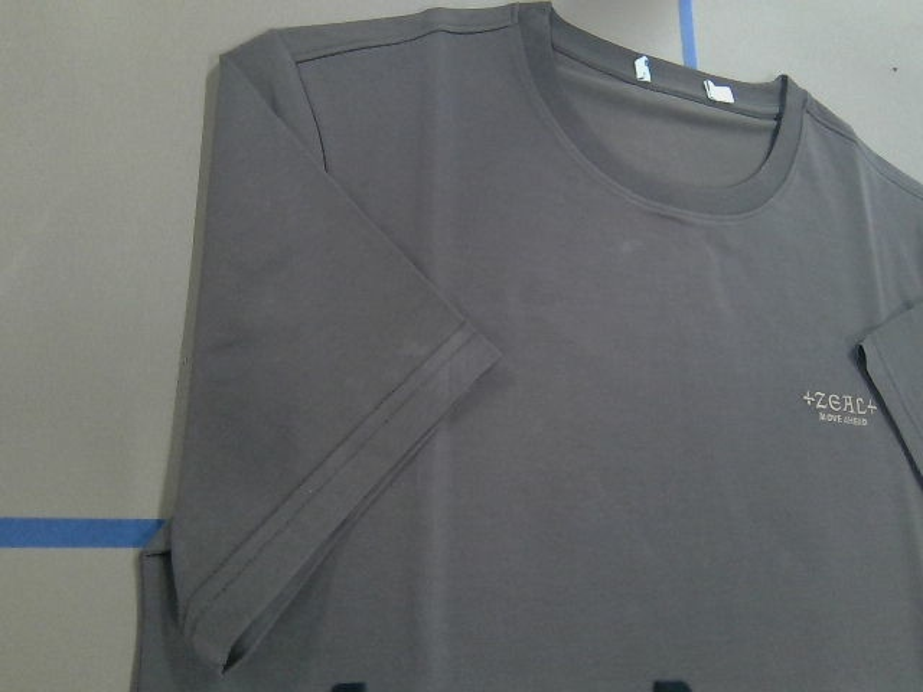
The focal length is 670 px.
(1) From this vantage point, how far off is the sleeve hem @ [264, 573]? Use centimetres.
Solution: 25.1 centimetres
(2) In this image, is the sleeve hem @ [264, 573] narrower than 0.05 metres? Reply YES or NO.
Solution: YES
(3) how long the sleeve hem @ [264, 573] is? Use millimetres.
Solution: 169 millimetres
